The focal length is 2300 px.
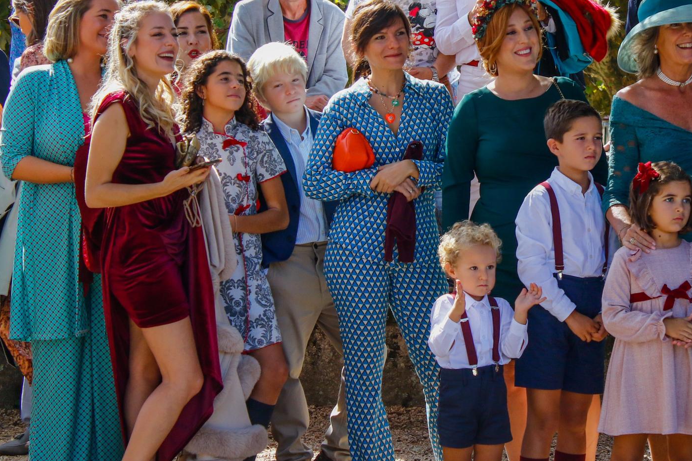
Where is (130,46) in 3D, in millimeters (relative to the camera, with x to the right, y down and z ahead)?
(-800, -685, 8571)

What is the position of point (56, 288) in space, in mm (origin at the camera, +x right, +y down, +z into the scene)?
(-1145, 228, 9139)

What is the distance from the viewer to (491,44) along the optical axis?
28.8 feet

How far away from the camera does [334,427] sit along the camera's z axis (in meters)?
10.0

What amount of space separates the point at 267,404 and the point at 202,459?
0.67 meters

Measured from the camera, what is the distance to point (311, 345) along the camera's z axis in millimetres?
12104

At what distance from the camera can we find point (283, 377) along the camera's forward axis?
943cm

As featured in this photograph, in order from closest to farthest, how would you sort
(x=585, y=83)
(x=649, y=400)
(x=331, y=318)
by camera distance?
(x=649, y=400)
(x=331, y=318)
(x=585, y=83)

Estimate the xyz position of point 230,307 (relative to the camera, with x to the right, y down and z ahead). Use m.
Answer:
(-0.46, 0.31, 9.27)

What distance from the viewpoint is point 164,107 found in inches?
345

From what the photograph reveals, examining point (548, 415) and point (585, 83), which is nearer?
point (548, 415)

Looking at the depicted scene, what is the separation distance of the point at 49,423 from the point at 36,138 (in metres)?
1.13

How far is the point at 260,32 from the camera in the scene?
466 inches

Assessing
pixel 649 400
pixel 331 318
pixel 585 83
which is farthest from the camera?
pixel 585 83

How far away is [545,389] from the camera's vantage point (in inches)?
327

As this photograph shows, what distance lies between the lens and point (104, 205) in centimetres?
837

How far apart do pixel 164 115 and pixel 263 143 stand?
94 cm

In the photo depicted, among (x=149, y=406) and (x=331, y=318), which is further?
(x=331, y=318)

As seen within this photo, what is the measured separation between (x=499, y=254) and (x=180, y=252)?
1192 millimetres

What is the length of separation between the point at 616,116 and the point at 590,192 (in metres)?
0.32

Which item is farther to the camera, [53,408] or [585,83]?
[585,83]

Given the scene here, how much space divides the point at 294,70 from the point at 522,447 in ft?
7.38

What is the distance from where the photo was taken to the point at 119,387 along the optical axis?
874 cm
